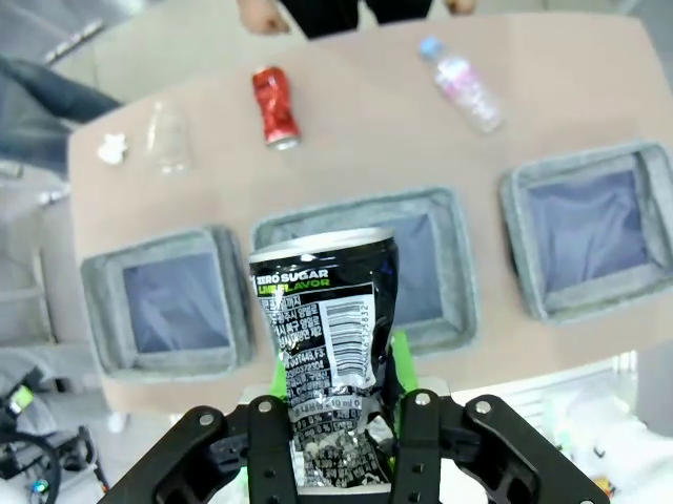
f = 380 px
- Could you check if the spot at pixel [27, 276] is closer to the camera than 86 centimeters? (Y/N)
- N
- Could you check if the spot at pixel [184, 445] is closer to the camera than 3.9 centimeters? (Y/N)
- N
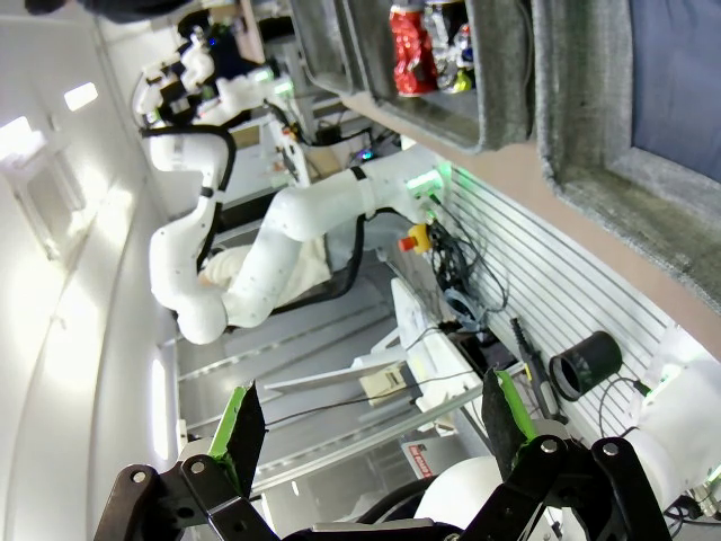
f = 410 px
- Could you check if the spot at pixel [194, 409] is closer to the camera than 700 centimeters? (Y/N)
- Y
- Could you check if the spot at pixel [242, 372] is closer to the camera than 200 centimeters? (Y/N)
- N
